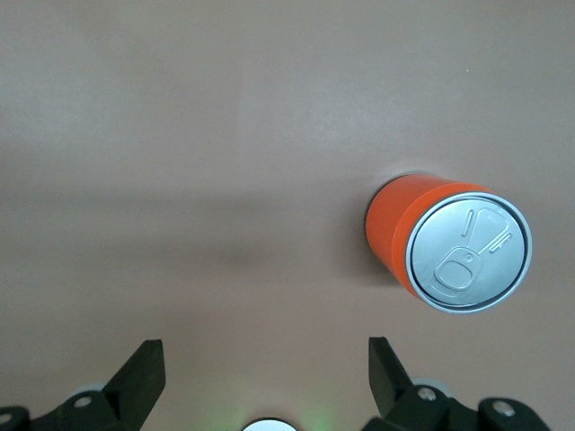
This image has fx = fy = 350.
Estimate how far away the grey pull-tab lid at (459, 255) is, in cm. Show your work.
True size ≈ 16.1 cm
Endpoints: (409, 276), (528, 228)
Apparent size = √((528 - 409)² + (276 - 228)²) = 128 px
Depth = focal length × true size / apparent size = 350 × 16.1 / 128 = 44.0 cm
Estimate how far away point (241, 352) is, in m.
0.694
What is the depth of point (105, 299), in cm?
67.3
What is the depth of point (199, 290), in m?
0.669
